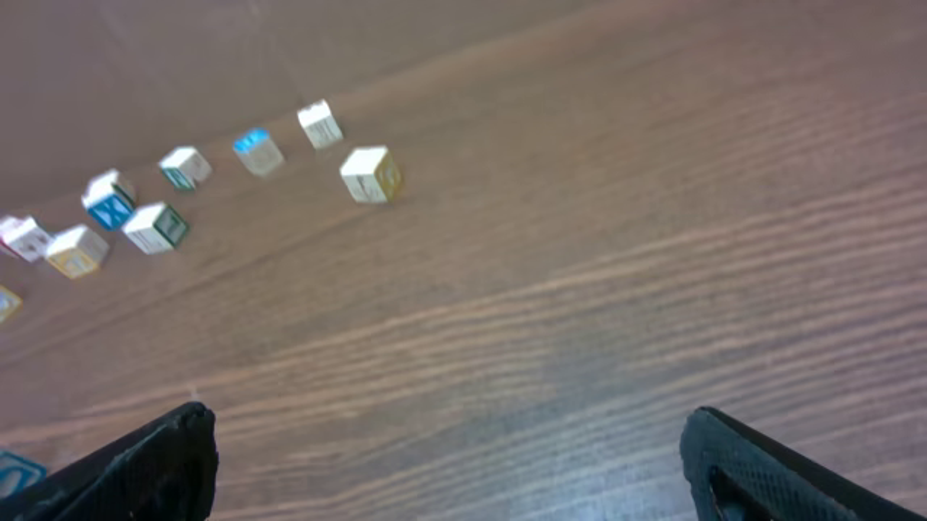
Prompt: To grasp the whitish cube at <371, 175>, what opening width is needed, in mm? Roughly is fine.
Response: 39

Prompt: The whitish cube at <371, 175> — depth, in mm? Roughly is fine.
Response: 336

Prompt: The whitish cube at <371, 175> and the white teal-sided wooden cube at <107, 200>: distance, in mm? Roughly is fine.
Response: 309

